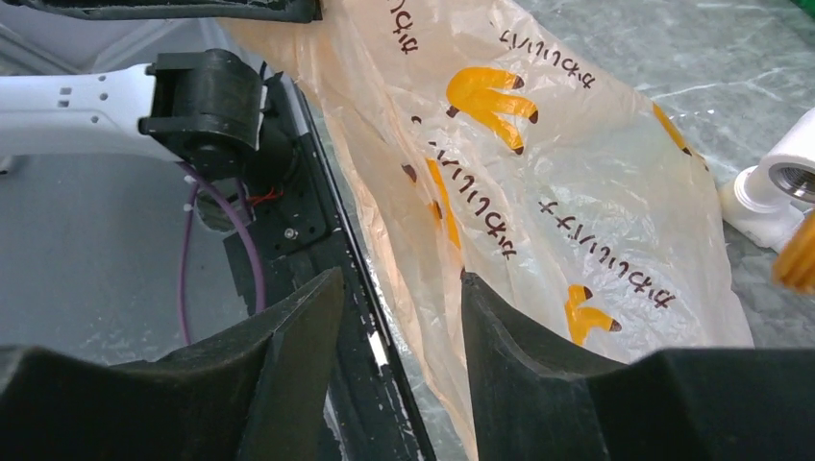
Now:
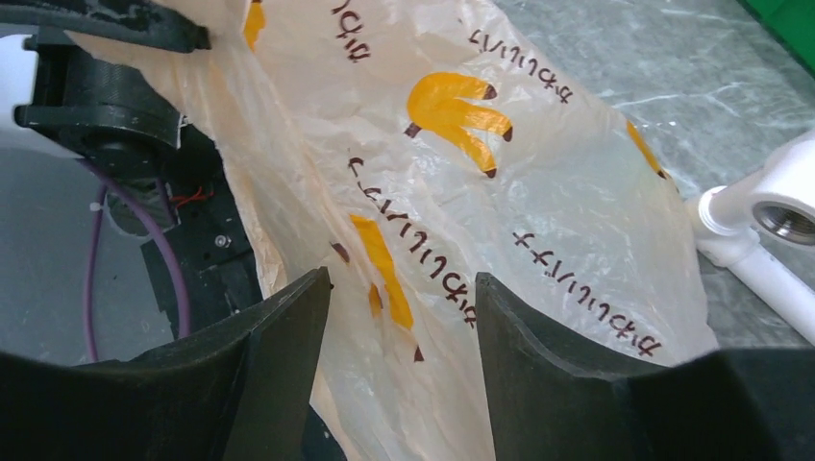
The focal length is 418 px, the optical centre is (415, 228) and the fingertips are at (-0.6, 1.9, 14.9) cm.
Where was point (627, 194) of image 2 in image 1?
[649, 167]
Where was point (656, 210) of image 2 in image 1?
[678, 181]
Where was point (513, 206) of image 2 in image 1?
[539, 179]
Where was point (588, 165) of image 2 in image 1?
[612, 142]
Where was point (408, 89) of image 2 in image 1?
[448, 80]
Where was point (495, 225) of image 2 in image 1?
[523, 193]
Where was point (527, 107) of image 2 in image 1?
[551, 93]
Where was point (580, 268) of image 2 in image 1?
[600, 231]
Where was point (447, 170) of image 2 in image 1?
[483, 141]
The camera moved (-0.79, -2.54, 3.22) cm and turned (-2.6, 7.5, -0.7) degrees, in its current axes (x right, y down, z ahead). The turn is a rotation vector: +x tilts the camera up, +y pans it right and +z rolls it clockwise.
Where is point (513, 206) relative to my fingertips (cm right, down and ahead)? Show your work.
Same point in image 1: (539, 179)
Lens distortion: small
Without the rotation = (539, 179) rotated by (2.6, -7.5, 0.7) degrees = (483, 163)
Parallax in y = 163 - 206 = -43 px
Pixels from centre = 163 - 228 = -65 px
Depth = (focal length * move down - pixels from centre * move ahead) / parallax = (418 * (-2.54) - (-65) * 3.22) / (-43) = (-1061.72 - (-209.3)) / (-43) = -852.42 / (-43) = 19.8 cm
Right of the camera = (x - centre x) * depth / focal length = (513 - 415) * 19.8 / 418 = 4.6 cm
Down from the camera = (y - centre y) * depth / focal length = (206 - 228) * 19.8 / 418 = -1.0 cm
Offset = (right, down, depth) - fingertips = (4.6, -1.0, 19.8) - (-0.6, 1.9, 14.9) = (5.2, -2.9, 4.9) cm
Would the fingertips close on that exact spot? no
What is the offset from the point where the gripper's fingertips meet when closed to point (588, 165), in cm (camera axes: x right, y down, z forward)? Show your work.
Same point in image 1: (612, 142)
Lens distortion: small
Without the rotation = (612, 142) rotated by (2.6, -7.5, 0.7) degrees = (551, 129)
Parallax in x = 551 - 588 = -37 px
Pixels from centre = 551 - 415 = 136 px
Depth = (focal length * move right - pixels from centre * move ahead) / parallax = (418 * (-0.79) - 136 * 3.22) / (-37) = (-330.22 - 437.92) / (-37) = -768.14 / (-37) = 20.8 cm
Right of the camera = (x - centre x) * depth / focal length = (588 - 415) * 20.8 / 418 = 8.6 cm
Down from the camera = (y - centre y) * depth / focal length = (165 - 228) * 20.8 / 418 = -3.1 cm
Offset = (right, down, depth) - fingertips = (8.6, -3.1, 20.8) - (-0.6, 1.9, 14.9) = (9.2, -5.0, 5.9) cm
Would the fingertips close on that exact spot? no
